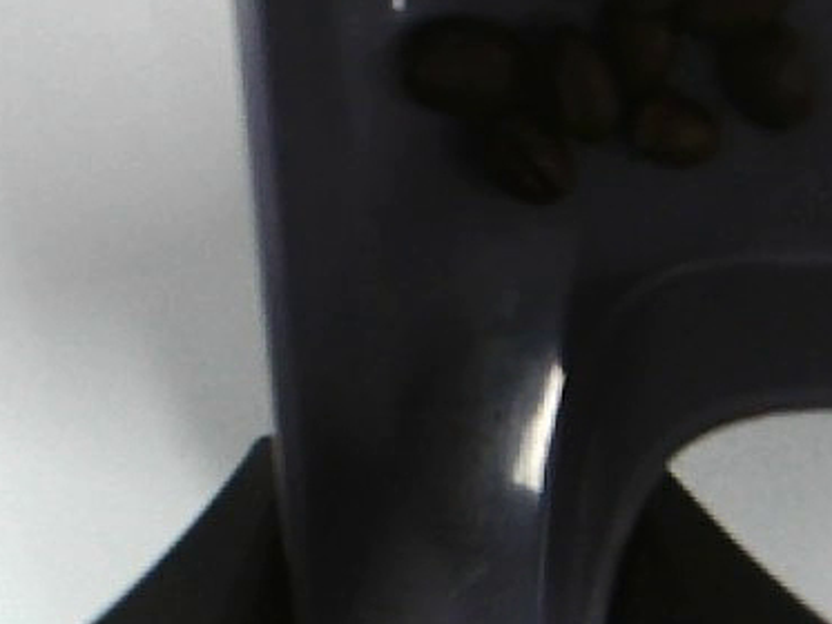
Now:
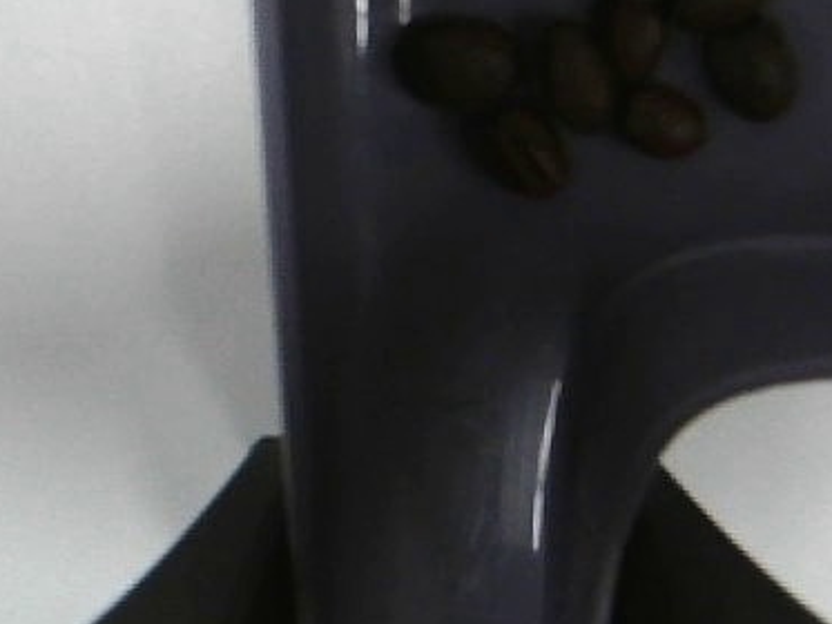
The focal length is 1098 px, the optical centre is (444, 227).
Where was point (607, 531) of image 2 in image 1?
on the gripper
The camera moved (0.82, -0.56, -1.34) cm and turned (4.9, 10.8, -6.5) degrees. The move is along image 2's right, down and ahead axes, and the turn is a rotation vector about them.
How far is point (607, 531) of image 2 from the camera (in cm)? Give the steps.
In image 1: it moves with the camera, so can't triangulate
Estimated depth ≈ 10.5 cm
